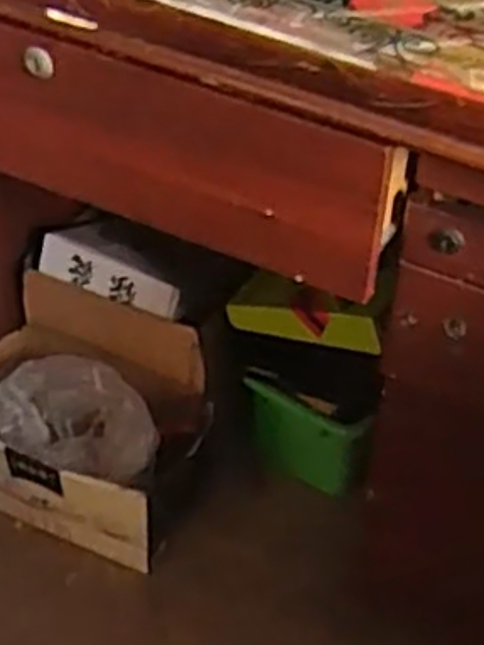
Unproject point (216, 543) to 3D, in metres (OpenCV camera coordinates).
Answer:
(-0.028, 0.261, 1.180)

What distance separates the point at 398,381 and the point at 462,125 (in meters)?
0.274

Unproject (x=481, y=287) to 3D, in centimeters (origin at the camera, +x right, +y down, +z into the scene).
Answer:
(17.4, -2.6, 69.8)

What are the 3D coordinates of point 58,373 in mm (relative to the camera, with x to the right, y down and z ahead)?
(-219, 60, 1221)

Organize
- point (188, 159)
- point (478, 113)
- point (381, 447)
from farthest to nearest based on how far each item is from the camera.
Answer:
1. point (381, 447)
2. point (188, 159)
3. point (478, 113)

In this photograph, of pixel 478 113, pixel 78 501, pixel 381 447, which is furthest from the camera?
pixel 78 501

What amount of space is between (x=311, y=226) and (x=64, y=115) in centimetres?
20.7

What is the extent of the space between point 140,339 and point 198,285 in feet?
0.316

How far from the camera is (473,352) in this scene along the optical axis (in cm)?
73.9

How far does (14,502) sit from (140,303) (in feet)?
0.898

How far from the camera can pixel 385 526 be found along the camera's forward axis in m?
0.942

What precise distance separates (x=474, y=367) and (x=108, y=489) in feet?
1.724

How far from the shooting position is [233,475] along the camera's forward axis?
4.162ft

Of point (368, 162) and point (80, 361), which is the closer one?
point (368, 162)

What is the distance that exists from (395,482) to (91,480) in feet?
1.277

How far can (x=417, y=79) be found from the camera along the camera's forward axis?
579 mm

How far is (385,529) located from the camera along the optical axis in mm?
945

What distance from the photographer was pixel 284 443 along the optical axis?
1.244 meters

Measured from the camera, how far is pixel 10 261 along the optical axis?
1228 mm

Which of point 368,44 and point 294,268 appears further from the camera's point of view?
point 294,268

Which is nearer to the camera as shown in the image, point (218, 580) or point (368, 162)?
point (368, 162)

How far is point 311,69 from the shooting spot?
61.6 cm

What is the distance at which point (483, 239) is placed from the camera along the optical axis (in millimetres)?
679
